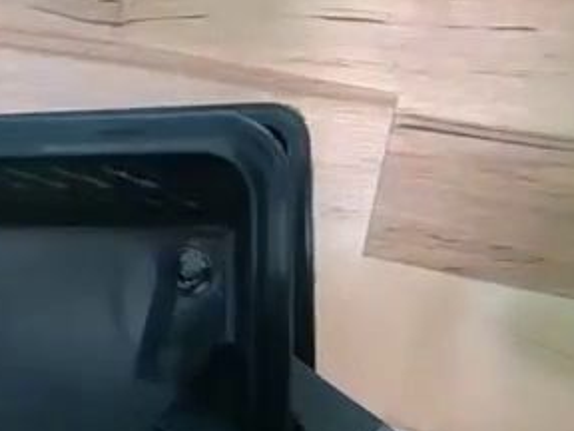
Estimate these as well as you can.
pixel (385, 334) z-depth	0.180m
estimated depth of pixel (501, 356)	0.181m
depth reading for pixel (425, 336)	0.181m
distance camera to pixel (465, 256)	0.181m
lens-to-pixel (212, 4) distance	0.181m
